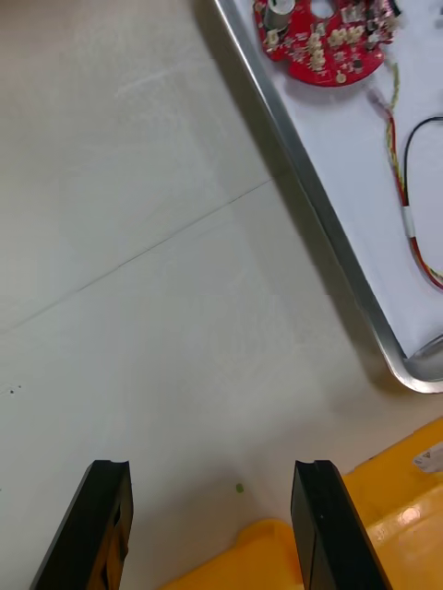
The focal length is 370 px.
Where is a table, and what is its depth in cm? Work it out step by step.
Pixel: (138, 276)
Endpoints: (221, 35), (221, 551)
Size in pixels = 551 - 35 = 516 px
Actual size ~ 37.5 cm
Depth = focal length * actual size / size in pixels = 370 * 37.5 / 516 = 26.9 cm
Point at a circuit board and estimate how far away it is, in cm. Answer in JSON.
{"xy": [322, 41], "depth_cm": 22.8}
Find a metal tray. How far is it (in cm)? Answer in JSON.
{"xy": [313, 198], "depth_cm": 24.5}
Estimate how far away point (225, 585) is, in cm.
24.8
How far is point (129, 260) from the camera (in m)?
0.25
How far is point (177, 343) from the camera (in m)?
0.26
